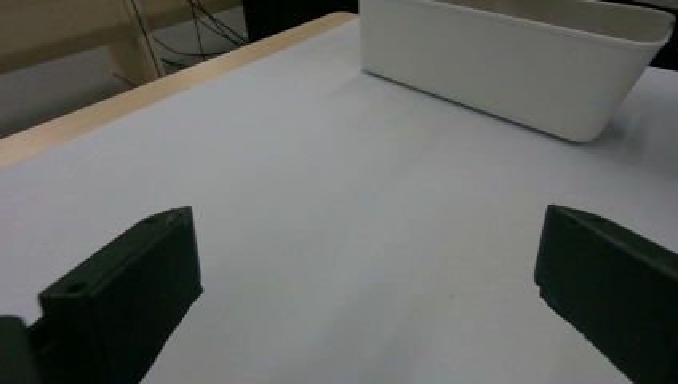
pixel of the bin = [512, 72]
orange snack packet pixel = Orange snack packet not found
